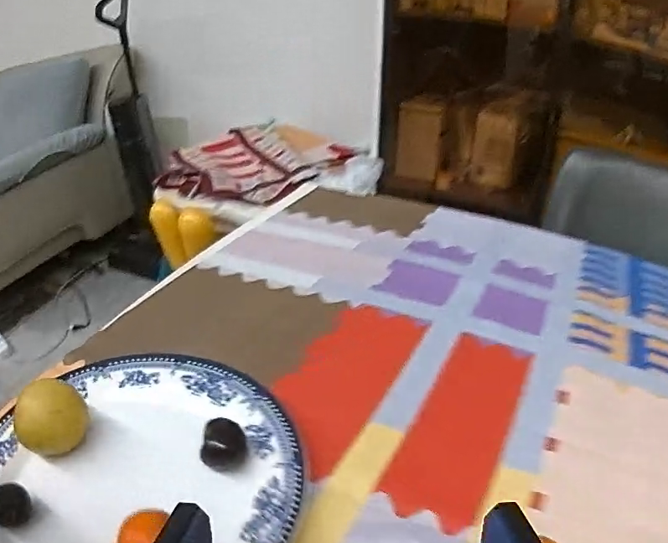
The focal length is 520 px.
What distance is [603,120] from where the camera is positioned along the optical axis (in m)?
1.116

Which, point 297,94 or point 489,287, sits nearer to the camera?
point 489,287

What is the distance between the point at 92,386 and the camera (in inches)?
12.88

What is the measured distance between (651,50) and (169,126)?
67.34 inches

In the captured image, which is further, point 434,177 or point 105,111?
point 105,111

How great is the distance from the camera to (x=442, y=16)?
1125 millimetres

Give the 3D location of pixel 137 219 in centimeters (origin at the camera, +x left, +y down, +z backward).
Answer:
(81.9, -23.9, -206.1)

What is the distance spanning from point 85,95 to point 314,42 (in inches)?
40.09

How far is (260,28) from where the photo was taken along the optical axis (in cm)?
163.4

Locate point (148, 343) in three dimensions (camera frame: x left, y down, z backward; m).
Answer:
(0.147, 0.053, -0.389)

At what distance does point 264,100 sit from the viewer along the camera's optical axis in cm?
175.2

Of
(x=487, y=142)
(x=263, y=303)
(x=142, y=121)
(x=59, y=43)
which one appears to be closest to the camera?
(x=263, y=303)

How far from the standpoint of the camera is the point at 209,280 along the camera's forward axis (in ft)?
1.560

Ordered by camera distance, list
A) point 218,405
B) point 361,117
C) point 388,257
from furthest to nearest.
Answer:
point 361,117
point 388,257
point 218,405

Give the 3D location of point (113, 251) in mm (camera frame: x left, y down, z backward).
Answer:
(920, -111, -2041)

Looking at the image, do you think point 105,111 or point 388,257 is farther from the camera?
point 105,111

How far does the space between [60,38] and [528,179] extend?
2.110 m

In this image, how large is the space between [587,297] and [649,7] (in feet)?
3.458

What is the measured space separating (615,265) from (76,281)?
1.990 metres

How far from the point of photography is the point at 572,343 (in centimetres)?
39.2

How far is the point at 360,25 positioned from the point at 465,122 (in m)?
0.504

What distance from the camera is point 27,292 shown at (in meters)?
1.888

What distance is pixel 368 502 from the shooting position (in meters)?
0.260
